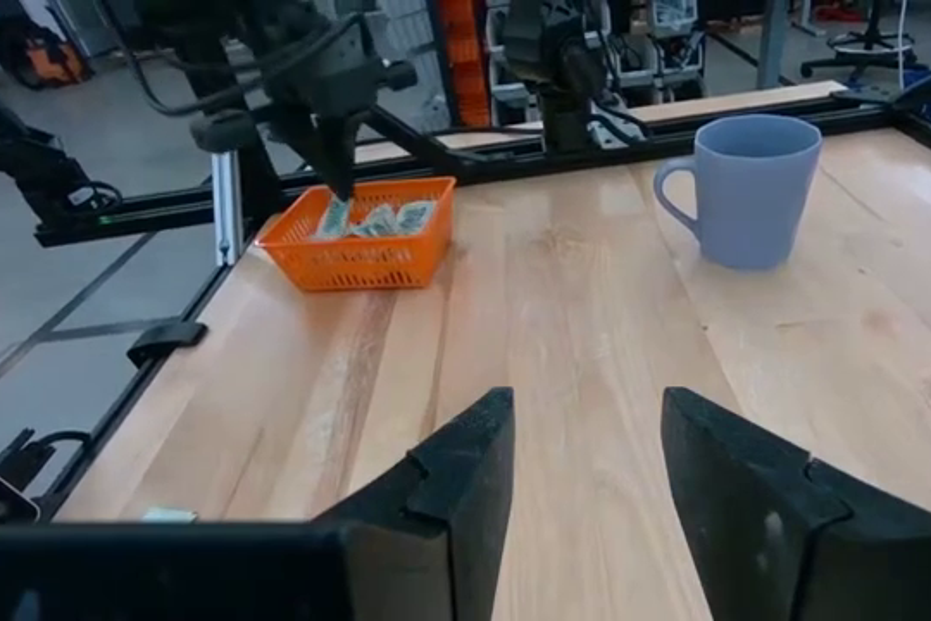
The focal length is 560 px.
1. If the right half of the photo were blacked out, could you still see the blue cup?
no
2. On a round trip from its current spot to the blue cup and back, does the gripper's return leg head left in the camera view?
yes
